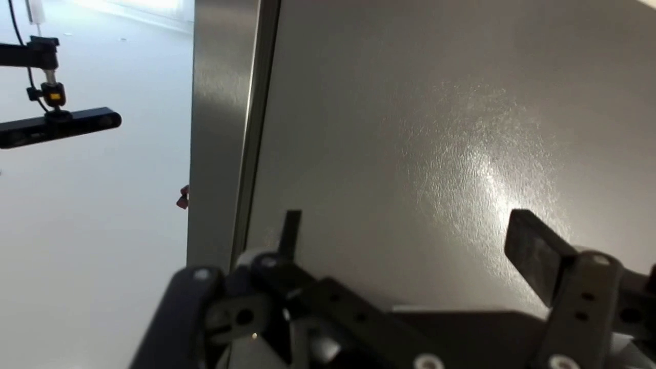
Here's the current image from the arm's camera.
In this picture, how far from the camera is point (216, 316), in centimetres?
10.6
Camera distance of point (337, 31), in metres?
0.376
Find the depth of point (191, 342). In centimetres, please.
8.4
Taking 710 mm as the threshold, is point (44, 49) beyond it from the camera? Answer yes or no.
No
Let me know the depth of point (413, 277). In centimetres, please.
51.9
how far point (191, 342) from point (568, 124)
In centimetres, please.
44.0
